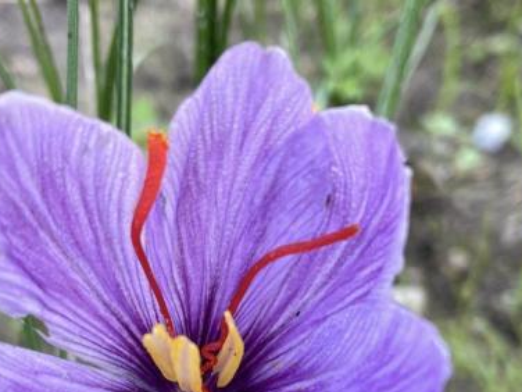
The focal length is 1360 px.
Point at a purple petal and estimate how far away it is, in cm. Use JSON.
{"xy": [238, 182], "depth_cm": 16.4}
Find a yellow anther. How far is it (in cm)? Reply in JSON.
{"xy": [229, 352], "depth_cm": 16.5}
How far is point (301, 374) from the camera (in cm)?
16.5
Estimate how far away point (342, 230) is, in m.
0.159
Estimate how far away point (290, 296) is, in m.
0.168
